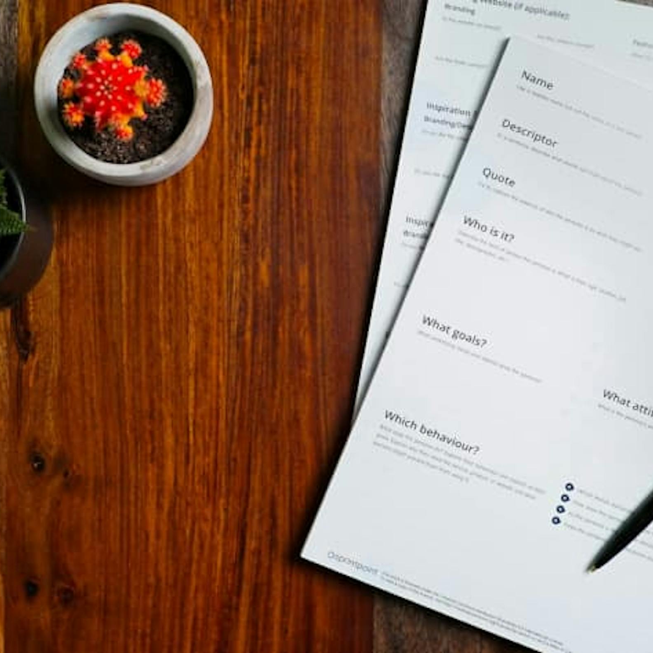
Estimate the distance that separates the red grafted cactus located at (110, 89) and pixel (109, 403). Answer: 168 millimetres.
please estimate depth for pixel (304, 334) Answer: 725 millimetres.
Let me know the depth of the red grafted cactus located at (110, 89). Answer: 642 millimetres.
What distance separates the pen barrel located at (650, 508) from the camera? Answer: 719 millimetres.
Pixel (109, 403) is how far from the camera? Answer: 722 millimetres.
